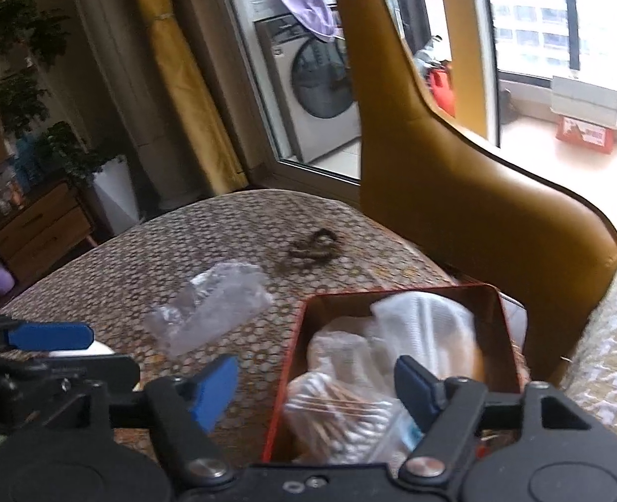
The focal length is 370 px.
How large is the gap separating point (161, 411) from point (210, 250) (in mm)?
496

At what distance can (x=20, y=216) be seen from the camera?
4.401 ft

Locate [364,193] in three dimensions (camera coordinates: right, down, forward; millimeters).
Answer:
(134, -138, 875)

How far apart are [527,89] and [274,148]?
155.5 centimetres

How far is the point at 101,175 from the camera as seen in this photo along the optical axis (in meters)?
1.558

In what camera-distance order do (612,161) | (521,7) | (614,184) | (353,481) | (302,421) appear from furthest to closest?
(521,7) > (612,161) > (614,184) > (302,421) > (353,481)

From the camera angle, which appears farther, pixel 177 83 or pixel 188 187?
pixel 188 187

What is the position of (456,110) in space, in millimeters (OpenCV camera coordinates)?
(361, -352, 814)

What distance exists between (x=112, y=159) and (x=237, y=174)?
0.643m

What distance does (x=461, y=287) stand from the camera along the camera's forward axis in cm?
29.4

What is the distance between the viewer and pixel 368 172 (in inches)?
32.70

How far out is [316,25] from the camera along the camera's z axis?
1.567m

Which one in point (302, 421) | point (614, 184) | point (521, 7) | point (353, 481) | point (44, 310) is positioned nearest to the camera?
point (353, 481)

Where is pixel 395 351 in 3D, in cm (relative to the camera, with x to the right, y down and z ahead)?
(6.5, 7.5, 26.3)

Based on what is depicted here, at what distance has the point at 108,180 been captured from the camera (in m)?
1.606

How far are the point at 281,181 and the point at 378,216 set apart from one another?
0.905 m

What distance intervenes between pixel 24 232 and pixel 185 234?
1.368 m

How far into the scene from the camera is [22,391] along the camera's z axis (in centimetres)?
10.2

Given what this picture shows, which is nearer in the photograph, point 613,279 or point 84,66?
point 613,279

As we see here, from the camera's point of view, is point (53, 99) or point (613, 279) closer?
point (613, 279)

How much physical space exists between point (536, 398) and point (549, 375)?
0.657 m

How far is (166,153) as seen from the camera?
5.531 feet

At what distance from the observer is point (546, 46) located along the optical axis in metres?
1.602
